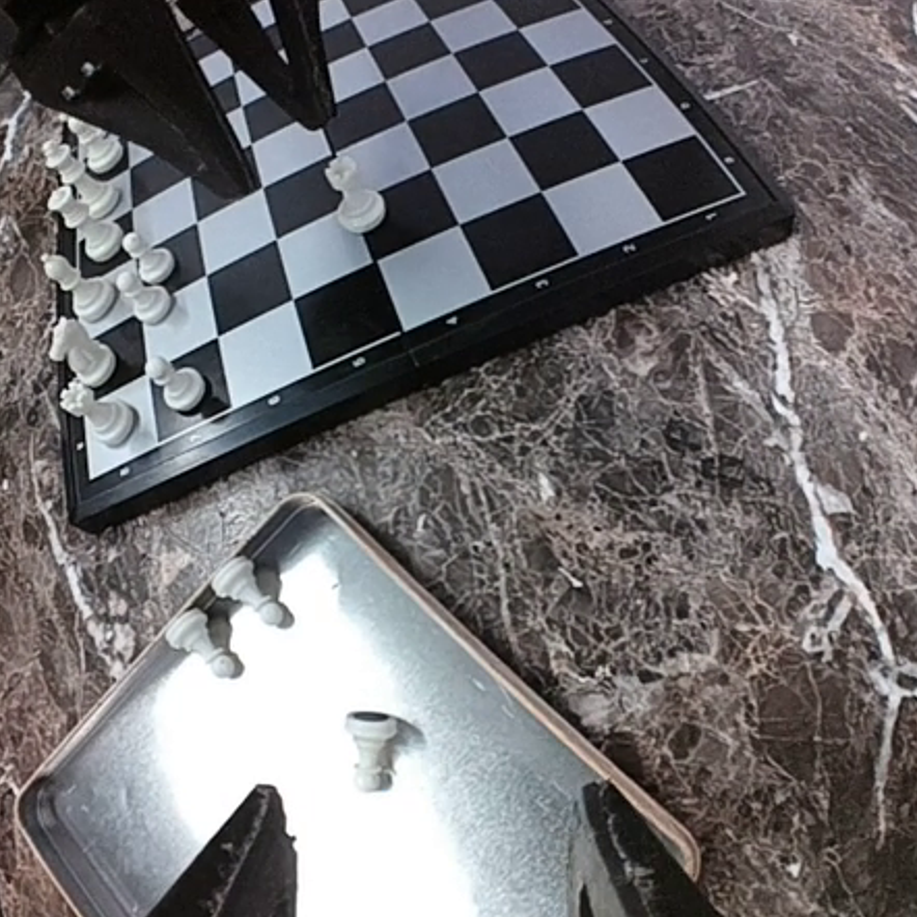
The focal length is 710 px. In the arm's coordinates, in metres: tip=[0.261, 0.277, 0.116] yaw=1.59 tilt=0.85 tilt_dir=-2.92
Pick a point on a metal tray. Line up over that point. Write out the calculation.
Metal tray: pixel (459, 849)
Going straight down, the gripper lands at: (519, 773)
Gap right in the image: about -0.017 m
Gap up in the image: about -0.023 m
Image right, in the arm's axes = (cos(yaw), sin(yaw)) = (cos(1.59), sin(1.59)) = (-0.019, 1.000)
Image up, in the arm's axes = (-sin(yaw), cos(yaw)) = (-1.000, -0.019)
Move = gap right * image right + gap up * image up = -0.017 * (-0.019, 1.000) + (-0.023) * (-1.000, -0.019) = (0.023, -0.017) m
Goal = tip + move = (0.261, 0.277) + (0.023, -0.017) = (0.284, 0.260) m
Distance to move = sqrt(0.023^2 + (-0.017)^2) = 0.029 m
Lined up already (within 0.02 m)? 0.029 >= 0.02, so no
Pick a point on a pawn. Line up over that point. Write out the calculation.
Pawn: pixel (183, 384)
Going straight down, the gripper lands at: (519, 773)
Gap right in the image: about -0.109 m
Gap up in the image: about 0.127 m
Image right, in the arm's axes = (cos(yaw), sin(yaw)) = (cos(1.59), sin(1.59)) = (-0.019, 1.000)
Image up, in the arm's axes = (-sin(yaw), cos(yaw)) = (-1.000, -0.019)
Move = gap right * image right + gap up * image up = -0.109 * (-0.019, 1.000) + 0.127 * (-1.000, -0.019) = (-0.125, -0.111) m
Goal = tip + move = (0.261, 0.277) + (-0.125, -0.111) = (0.136, 0.166) m
Distance to move = sqrt((-0.125)^2 + (-0.111)^2) = 0.167 m
Lined up already (within 0.02 m)? 0.167 >= 0.02, so no
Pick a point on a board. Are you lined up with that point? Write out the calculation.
Board: pixel (557, 177)
Going straight down, the gripper lands at: (519, 773)
Gap right in the image: about 0.027 m
Gap up in the image: about 0.195 m
Image right, in the arm's axes = (cos(yaw), sin(yaw)) = (cos(1.59), sin(1.59)) = (-0.019, 1.000)
Image up, in the arm's axes = (-sin(yaw), cos(yaw)) = (-1.000, -0.019)
Move = gap right * image right + gap up * image up = 0.027 * (-0.019, 1.000) + 0.195 * (-1.000, -0.019) = (-0.196, 0.023) m
Goal = tip + move = (0.261, 0.277) + (-0.196, 0.023) = (0.065, 0.300) m
Distance to move = sqrt((-0.196)^2 + 0.023^2) = 0.197 m
Lined up (within 0.02 m)? 0.197 >= 0.02, so no
